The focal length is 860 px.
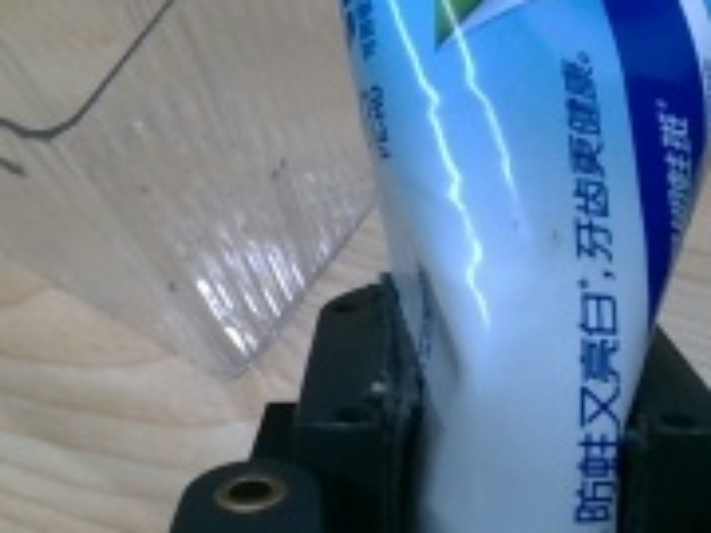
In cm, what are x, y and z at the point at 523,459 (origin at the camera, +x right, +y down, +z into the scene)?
(1.4, 1.6, 6.8)

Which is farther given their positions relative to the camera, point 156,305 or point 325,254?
point 325,254

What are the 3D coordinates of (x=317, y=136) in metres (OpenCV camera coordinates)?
(-0.009, -0.032, 0.217)

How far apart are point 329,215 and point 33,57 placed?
0.342 ft

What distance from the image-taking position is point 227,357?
22.7 centimetres

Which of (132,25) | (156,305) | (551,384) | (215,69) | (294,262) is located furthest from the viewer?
(132,25)

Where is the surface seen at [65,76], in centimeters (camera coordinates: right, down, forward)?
(-9.1, -5.9, 28.1)

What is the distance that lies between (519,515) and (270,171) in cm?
14.7

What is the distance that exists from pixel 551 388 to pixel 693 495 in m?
0.02

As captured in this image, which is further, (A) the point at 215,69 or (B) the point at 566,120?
(A) the point at 215,69

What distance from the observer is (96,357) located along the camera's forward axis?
251mm

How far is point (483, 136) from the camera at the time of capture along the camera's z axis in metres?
0.07

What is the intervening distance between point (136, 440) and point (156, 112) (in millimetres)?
105

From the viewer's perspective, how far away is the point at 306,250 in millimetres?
237

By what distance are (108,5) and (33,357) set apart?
0.366 feet

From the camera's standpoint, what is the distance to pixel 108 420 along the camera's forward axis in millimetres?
238

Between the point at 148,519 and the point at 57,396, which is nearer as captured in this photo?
the point at 148,519

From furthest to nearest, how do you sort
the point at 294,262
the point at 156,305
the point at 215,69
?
the point at 294,262
the point at 156,305
the point at 215,69

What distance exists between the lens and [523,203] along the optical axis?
6.7 cm

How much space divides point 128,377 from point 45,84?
97mm

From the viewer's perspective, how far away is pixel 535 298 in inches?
2.64

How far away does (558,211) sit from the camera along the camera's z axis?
0.221 feet

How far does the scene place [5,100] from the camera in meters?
0.26
